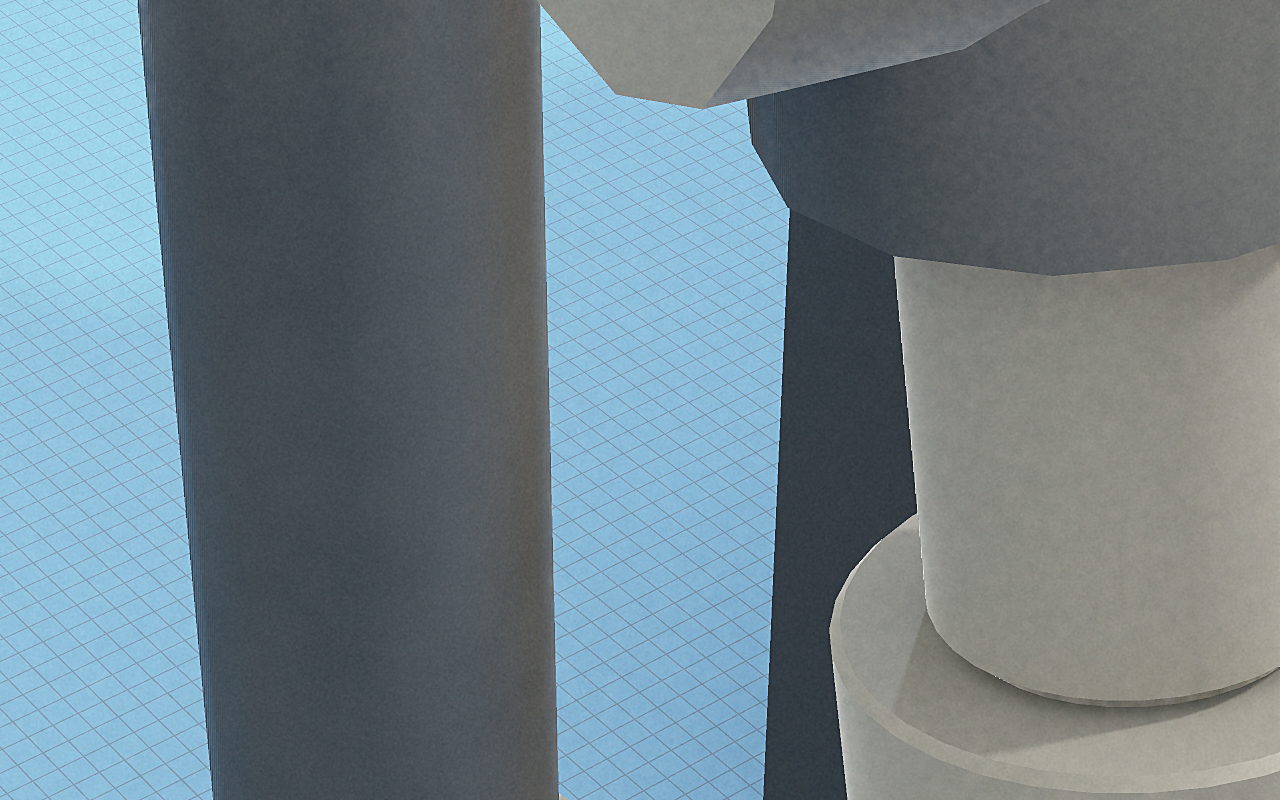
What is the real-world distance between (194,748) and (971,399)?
2.609ft

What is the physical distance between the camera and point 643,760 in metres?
1.18

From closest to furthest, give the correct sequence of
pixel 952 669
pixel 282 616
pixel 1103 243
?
1. pixel 1103 243
2. pixel 952 669
3. pixel 282 616

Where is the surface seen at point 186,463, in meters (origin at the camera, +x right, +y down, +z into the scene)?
(-0.099, 0.014, 0.787)

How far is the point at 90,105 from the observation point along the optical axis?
58.62 inches

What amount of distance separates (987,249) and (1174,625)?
60 millimetres

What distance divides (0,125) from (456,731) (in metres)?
0.73

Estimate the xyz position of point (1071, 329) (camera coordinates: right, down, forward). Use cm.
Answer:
(4.8, -0.8, 39.9)

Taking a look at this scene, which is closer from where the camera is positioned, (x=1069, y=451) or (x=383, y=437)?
(x=1069, y=451)

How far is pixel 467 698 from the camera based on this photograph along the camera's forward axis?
79.7 centimetres

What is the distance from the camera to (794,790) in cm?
107.6

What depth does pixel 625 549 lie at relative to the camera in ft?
4.14

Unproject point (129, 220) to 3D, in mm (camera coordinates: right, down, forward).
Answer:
(-201, -71, 1422)

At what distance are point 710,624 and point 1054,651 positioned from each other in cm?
81.0

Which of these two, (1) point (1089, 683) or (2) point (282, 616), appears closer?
(1) point (1089, 683)

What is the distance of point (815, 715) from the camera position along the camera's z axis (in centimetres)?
105.3

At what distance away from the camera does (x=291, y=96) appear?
70.2 centimetres

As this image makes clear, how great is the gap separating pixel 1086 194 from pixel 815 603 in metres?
0.66

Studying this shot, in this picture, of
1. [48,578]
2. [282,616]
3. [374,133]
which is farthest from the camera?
[48,578]

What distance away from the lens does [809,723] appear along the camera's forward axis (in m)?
1.06

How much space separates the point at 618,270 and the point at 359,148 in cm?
69.1

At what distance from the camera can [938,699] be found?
0.43 meters
